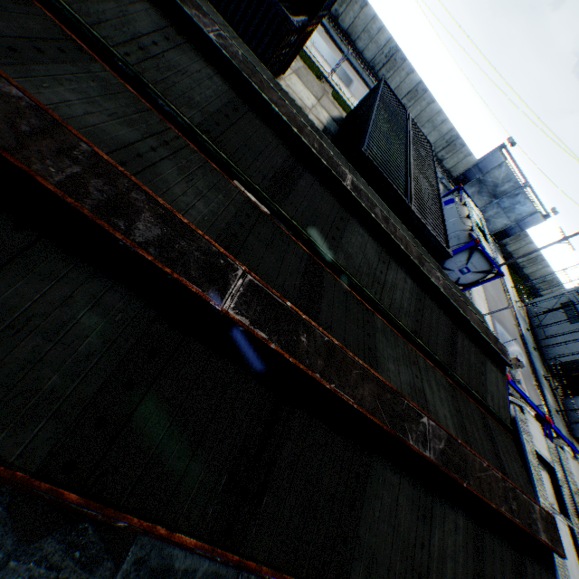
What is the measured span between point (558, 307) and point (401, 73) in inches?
1136

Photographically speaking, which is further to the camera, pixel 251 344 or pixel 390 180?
pixel 390 180

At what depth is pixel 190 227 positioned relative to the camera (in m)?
2.48

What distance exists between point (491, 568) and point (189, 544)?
4072 millimetres

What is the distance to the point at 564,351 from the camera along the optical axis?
27.9 meters

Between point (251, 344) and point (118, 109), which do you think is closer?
point (251, 344)

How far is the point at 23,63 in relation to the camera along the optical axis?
2.35 metres

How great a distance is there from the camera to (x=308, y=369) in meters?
2.69

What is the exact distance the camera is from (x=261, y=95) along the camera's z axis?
4355mm

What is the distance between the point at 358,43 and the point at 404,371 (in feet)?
118

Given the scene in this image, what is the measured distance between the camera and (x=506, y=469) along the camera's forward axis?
4.93 meters

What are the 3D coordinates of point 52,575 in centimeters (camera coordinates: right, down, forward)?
(-304, 366, 370)

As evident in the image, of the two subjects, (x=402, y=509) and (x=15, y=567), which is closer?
(x=402, y=509)

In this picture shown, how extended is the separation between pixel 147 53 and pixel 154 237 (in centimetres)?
286

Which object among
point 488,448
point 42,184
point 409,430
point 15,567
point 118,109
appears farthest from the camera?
point 488,448

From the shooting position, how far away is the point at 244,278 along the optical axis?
2645 mm

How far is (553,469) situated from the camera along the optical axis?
337 inches

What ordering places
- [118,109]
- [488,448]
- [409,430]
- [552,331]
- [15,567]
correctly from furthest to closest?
[552,331], [488,448], [15,567], [409,430], [118,109]

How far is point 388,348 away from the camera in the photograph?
4238mm

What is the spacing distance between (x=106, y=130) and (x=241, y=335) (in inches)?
86.7

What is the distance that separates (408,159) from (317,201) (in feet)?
34.0

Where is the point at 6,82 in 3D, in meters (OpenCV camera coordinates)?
(-1.94, -1.42, 1.99)

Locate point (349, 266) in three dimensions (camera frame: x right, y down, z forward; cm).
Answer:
(96, -37, 461)
